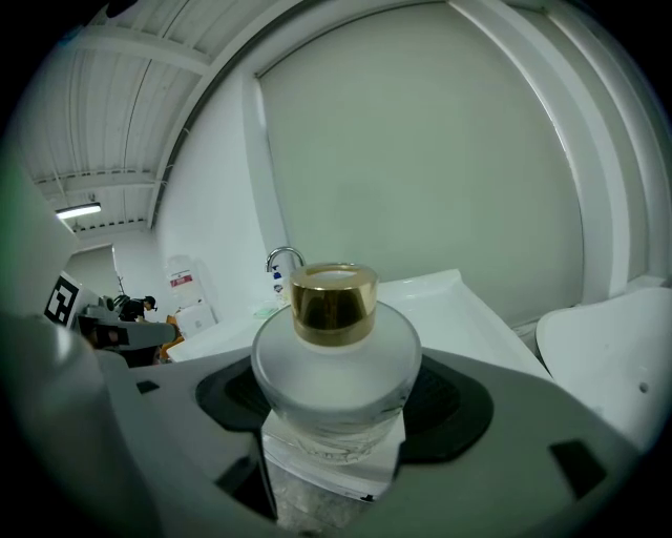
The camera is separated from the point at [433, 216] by 20.8 inches.
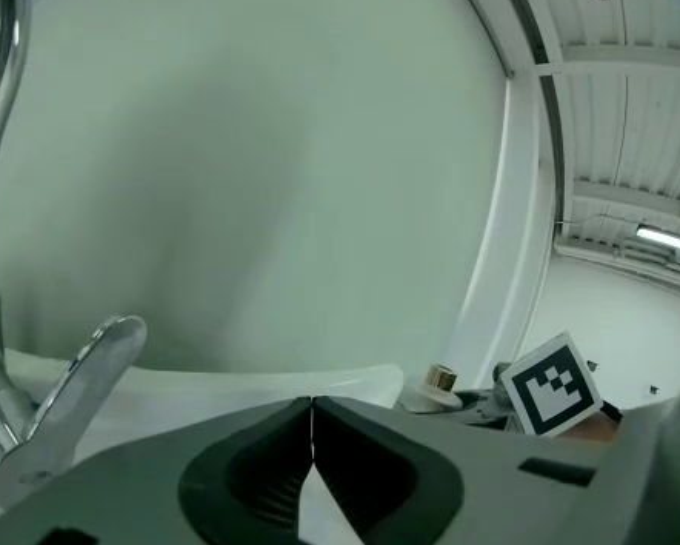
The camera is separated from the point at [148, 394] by 5.1 inches.
